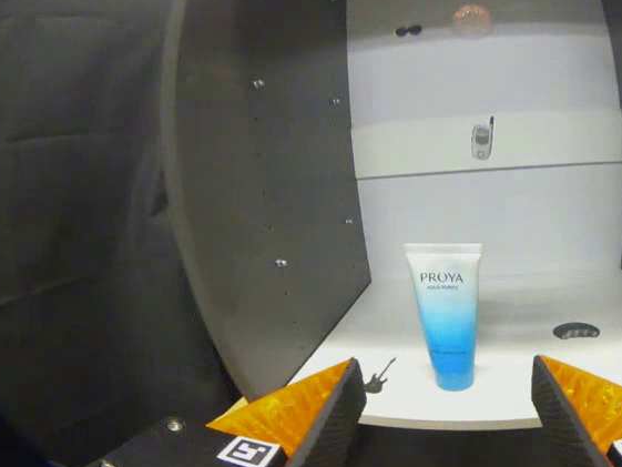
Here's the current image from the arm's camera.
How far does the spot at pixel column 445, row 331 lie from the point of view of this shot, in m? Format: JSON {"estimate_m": 0.214}
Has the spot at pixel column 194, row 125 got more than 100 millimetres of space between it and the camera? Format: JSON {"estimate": true}
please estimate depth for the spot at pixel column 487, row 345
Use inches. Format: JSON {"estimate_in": 10.8}
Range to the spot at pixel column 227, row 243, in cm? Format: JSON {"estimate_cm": 24.8}
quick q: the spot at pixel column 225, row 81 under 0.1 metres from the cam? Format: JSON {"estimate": false}
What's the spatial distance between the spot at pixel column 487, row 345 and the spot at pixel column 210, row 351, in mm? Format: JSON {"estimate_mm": 819}
